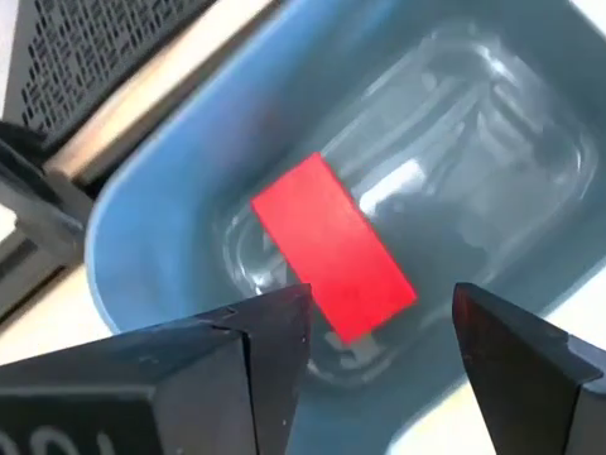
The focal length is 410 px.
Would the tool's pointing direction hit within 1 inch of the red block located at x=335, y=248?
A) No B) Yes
B
